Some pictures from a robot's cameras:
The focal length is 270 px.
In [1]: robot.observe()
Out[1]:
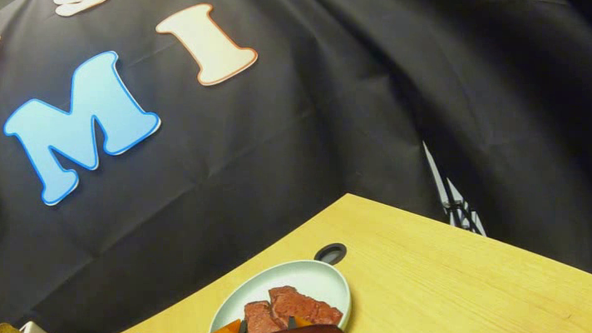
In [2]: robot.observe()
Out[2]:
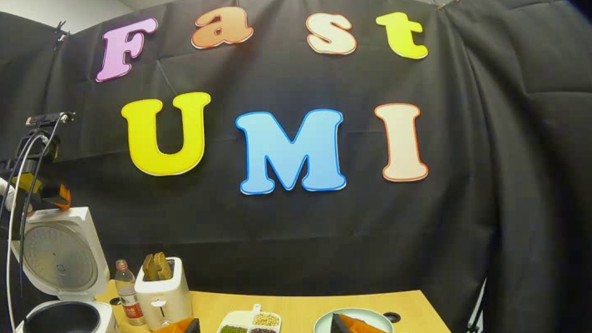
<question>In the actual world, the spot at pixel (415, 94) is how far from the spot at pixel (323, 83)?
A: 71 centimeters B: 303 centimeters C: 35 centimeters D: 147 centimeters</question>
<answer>C</answer>
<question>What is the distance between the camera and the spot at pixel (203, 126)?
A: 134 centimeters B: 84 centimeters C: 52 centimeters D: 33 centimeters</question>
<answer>B</answer>
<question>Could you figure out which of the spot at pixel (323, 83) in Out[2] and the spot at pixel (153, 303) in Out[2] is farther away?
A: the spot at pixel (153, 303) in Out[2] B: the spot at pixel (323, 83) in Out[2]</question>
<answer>B</answer>
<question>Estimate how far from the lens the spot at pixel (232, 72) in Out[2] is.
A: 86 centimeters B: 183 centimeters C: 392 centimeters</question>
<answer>A</answer>
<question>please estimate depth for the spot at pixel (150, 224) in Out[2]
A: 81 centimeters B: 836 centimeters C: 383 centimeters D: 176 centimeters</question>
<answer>A</answer>
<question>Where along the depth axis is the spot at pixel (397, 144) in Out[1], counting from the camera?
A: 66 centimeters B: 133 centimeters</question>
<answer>A</answer>
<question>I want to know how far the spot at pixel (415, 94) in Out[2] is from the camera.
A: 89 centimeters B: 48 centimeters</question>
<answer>A</answer>
